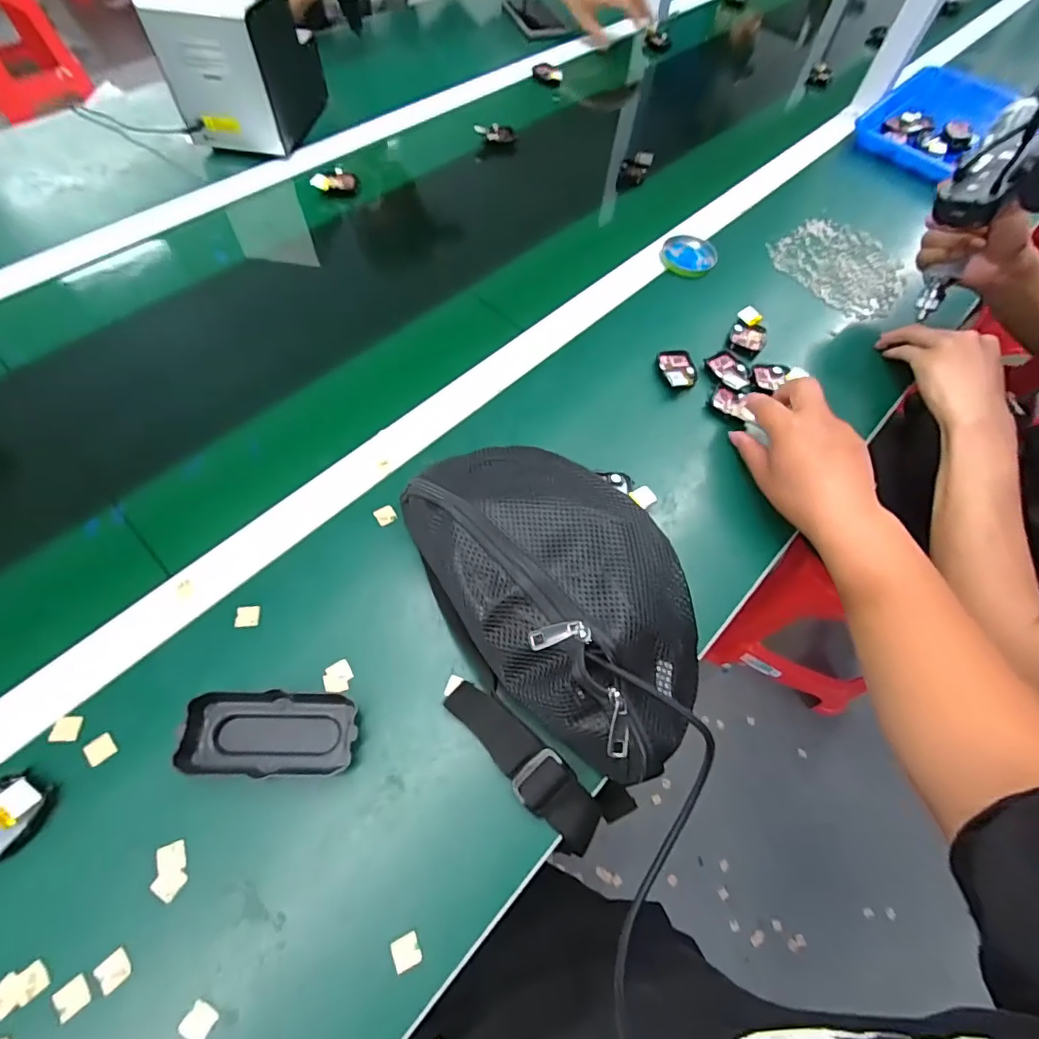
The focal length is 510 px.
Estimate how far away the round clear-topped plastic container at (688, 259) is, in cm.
63.4
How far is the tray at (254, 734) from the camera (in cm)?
34.4
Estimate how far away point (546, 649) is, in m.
0.325
